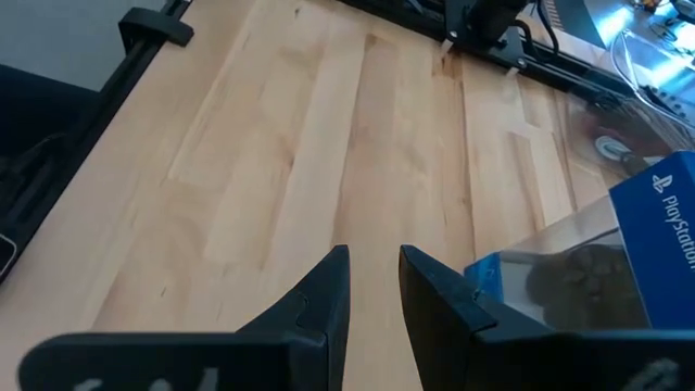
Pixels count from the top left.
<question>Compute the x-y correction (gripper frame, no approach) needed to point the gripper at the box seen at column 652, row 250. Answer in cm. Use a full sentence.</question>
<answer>The alignment correction needed for the box seen at column 652, row 250 in the gripper's frame is 13.4 cm to the right and 2.5 cm down.</answer>
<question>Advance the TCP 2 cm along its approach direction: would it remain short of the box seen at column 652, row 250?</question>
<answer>yes</answer>
